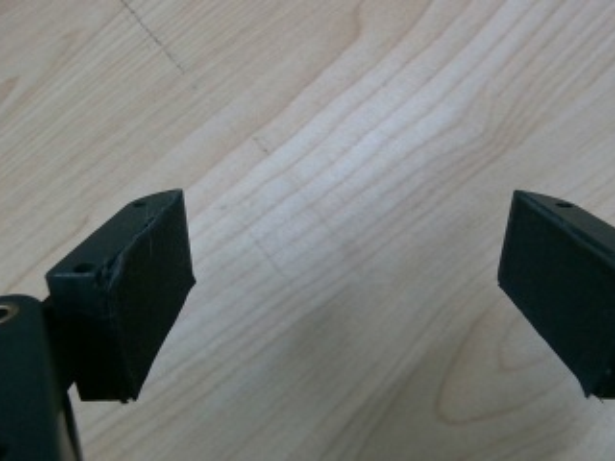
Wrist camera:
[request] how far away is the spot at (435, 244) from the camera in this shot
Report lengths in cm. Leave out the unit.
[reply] 12.7
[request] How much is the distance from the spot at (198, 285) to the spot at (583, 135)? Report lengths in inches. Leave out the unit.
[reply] 5.2
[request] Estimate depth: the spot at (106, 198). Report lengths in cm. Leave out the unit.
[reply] 16.4
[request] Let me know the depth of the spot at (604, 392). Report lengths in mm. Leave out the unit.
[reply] 72
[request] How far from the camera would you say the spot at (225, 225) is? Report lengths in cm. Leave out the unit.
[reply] 14.7
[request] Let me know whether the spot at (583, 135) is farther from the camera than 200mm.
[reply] nope
